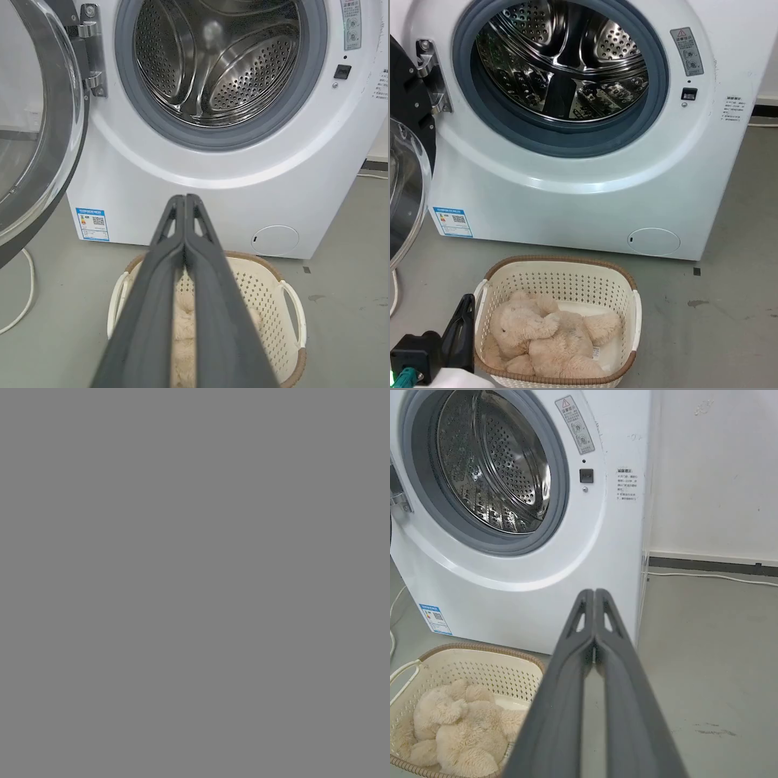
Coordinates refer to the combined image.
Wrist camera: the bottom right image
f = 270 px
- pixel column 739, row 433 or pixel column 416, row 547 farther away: Pixel column 739, row 433
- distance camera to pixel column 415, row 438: 488 mm
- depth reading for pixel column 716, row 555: 974 mm
